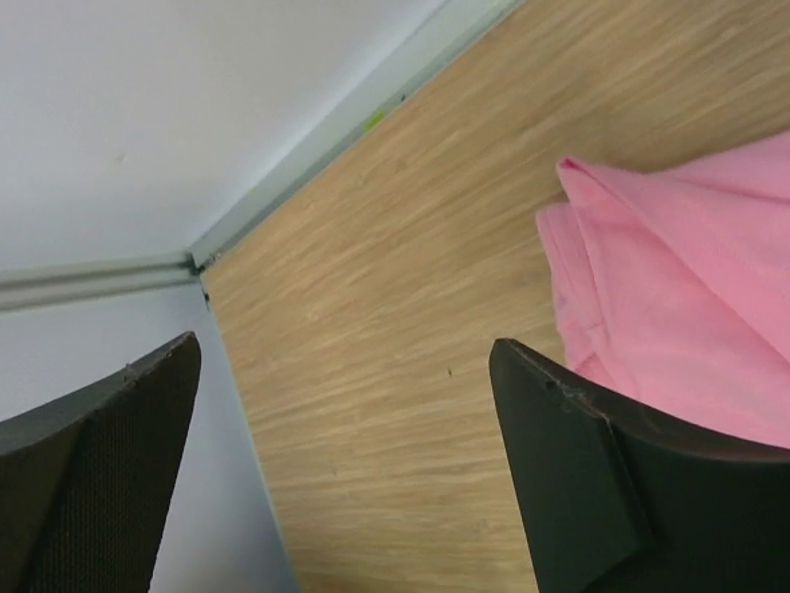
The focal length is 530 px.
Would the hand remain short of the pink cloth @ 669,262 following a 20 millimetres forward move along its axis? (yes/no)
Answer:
Yes
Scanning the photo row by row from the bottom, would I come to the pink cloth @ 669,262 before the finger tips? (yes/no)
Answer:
No
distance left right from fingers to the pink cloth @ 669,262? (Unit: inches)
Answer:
4.9 inches right
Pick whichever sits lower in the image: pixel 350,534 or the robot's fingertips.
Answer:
Pixel 350,534
